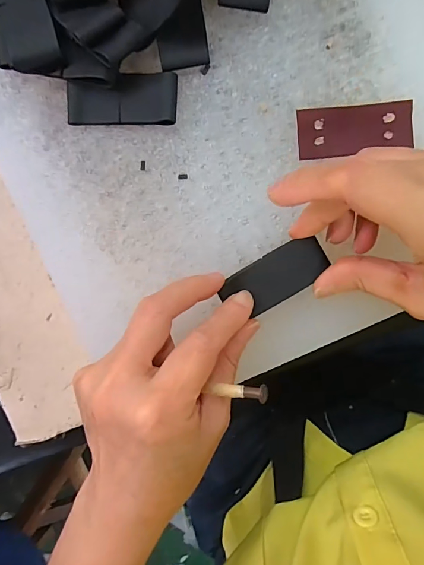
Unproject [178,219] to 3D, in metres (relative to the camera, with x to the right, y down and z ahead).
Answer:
(-0.019, -0.036, 0.216)

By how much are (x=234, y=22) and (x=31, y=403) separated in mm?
264

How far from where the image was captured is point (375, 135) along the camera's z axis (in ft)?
0.662

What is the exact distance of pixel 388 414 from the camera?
31.8 cm

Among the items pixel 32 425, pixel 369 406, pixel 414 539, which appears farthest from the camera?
pixel 369 406

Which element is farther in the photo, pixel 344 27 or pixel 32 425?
pixel 32 425

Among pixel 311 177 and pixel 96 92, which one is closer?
pixel 311 177

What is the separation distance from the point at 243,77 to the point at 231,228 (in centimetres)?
8.3

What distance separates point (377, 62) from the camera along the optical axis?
0.660 feet

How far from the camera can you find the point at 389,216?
0.138 m

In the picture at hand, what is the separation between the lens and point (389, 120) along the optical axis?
7.87 inches

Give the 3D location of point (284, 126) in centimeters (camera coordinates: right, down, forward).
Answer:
(4.0, -8.6, 20.7)

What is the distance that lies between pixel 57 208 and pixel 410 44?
0.703ft

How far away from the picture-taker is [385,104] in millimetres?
200

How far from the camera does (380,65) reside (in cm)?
20.1

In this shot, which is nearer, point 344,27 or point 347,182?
point 347,182

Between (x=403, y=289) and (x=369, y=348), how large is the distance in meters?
0.184

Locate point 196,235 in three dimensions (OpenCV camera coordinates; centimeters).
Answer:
(-0.9, -2.7, 21.6)

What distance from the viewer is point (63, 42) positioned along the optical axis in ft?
0.657

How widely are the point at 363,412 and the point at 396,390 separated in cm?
3.5

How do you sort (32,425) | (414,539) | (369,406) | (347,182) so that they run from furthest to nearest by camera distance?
1. (369,406)
2. (32,425)
3. (414,539)
4. (347,182)

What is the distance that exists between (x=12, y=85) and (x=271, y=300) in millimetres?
194

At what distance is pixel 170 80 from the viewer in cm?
20.6
